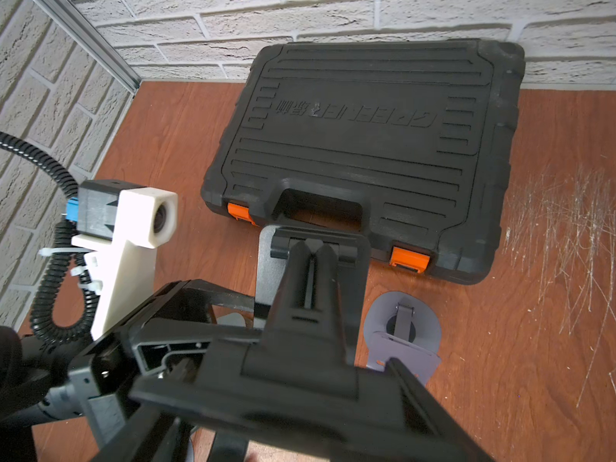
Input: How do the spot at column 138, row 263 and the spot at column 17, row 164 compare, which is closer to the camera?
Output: spot at column 138, row 263
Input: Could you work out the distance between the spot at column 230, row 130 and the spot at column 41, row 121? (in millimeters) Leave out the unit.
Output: 466
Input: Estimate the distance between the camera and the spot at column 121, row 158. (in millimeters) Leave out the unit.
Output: 533
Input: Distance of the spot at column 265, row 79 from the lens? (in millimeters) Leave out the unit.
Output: 386
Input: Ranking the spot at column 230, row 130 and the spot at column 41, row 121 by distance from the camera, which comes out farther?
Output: spot at column 41, row 121
